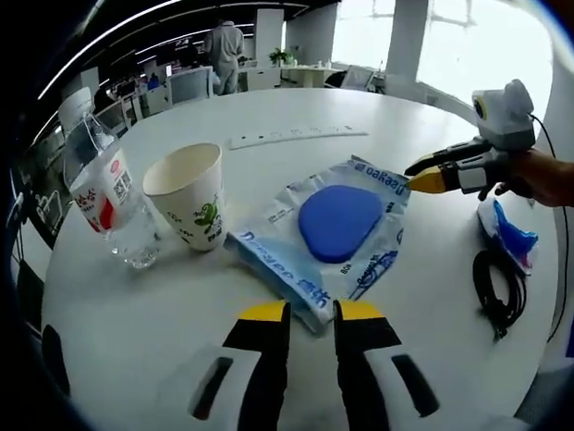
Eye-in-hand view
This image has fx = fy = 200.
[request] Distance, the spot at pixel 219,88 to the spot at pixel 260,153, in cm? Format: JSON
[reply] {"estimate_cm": 235.7}
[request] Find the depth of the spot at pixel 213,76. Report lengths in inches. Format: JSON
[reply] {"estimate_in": 53.0}
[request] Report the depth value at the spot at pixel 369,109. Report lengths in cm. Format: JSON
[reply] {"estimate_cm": 55.3}
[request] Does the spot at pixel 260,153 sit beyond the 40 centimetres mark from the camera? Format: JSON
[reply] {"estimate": false}
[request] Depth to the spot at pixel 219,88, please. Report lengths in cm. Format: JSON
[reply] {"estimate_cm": 195.5}
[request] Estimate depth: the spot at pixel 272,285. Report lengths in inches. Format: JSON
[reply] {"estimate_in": 5.5}
